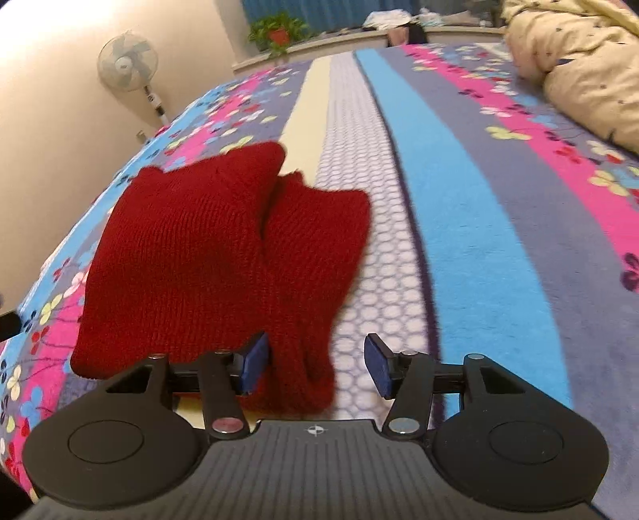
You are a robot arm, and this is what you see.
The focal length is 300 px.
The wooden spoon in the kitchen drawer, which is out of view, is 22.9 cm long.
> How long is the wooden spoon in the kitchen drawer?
22.9 cm long
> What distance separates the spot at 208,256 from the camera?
Approximately 210 millimeters.
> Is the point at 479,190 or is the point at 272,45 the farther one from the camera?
The point at 272,45.
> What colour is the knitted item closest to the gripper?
The knitted item is dark red.
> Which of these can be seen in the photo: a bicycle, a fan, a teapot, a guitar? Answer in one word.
Fan
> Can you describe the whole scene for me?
A robot gripper reaches over a bed whose cover has bright stripes and floral patterns, with a folded knitted item lying on it. A bunched-up cream quilt sits at the upper right. Behind the bed are a fan, a potted plant and a ledge with some items on it.
